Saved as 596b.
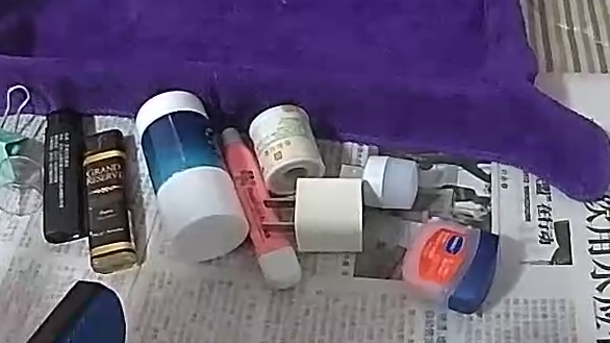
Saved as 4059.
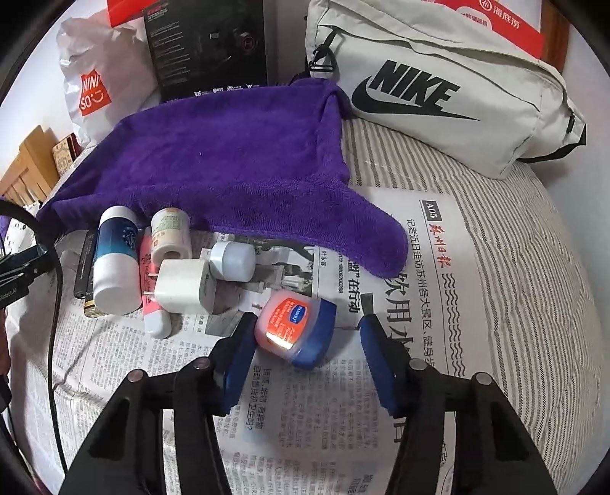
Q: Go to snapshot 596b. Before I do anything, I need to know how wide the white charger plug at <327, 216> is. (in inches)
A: 1.1
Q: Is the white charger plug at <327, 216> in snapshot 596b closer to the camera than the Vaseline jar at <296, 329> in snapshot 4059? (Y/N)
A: N
